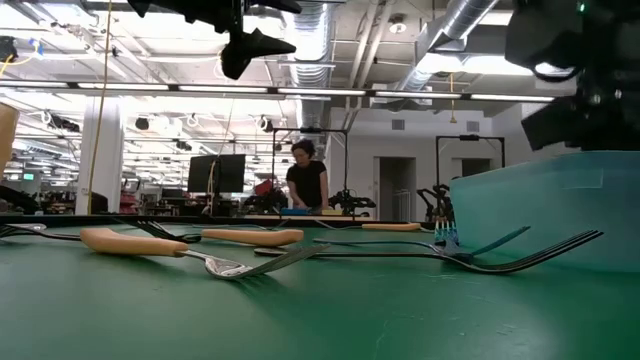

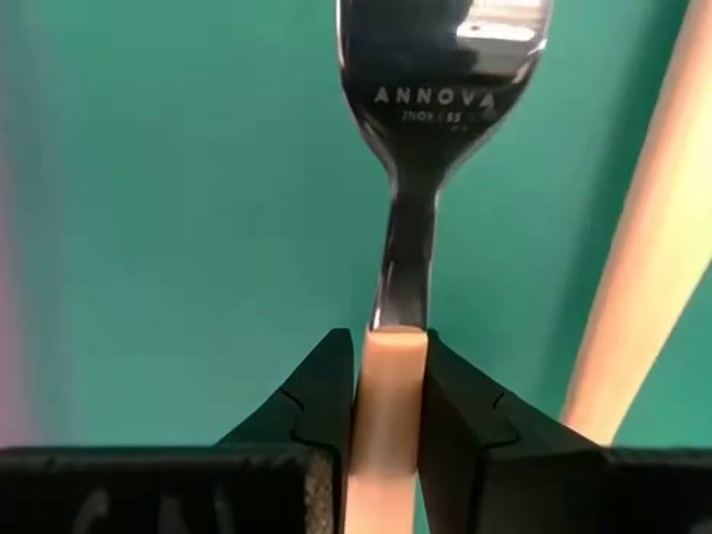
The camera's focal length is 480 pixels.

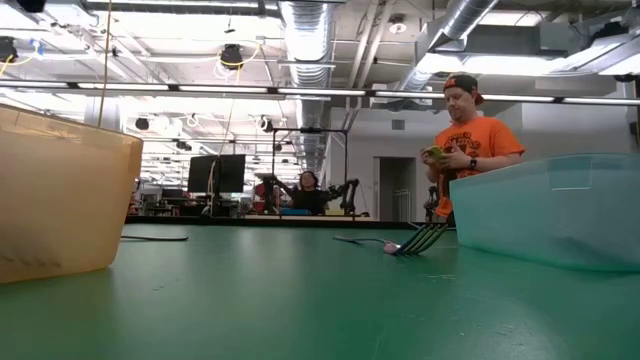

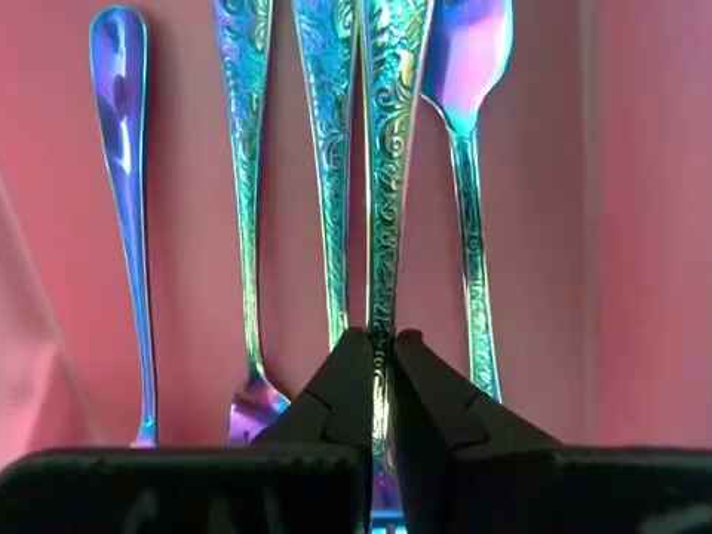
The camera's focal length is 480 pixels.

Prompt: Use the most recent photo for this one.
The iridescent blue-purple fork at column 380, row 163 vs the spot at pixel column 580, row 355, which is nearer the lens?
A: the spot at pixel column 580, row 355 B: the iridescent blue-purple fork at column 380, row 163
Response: B

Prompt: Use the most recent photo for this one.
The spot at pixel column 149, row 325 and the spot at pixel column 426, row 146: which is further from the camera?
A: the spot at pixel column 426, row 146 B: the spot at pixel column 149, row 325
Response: B

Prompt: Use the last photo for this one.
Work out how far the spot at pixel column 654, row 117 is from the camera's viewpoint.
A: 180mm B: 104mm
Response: B

